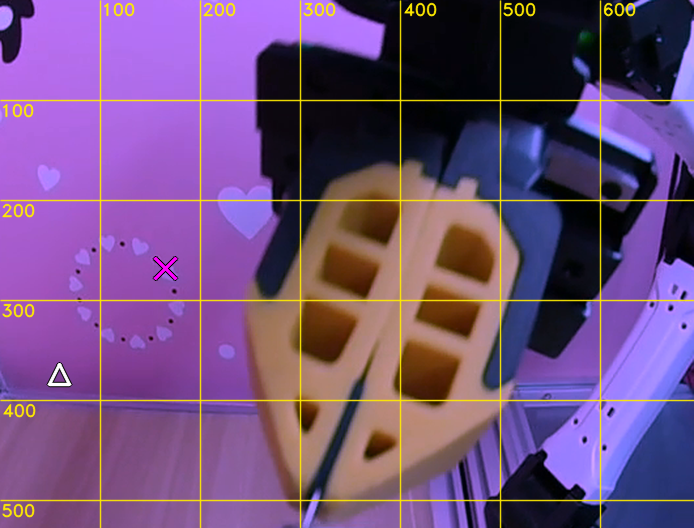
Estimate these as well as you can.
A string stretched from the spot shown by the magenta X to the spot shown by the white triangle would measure 28.0 cm.
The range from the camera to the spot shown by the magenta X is 68.0 cm.
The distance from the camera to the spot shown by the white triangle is 75.8 cm.
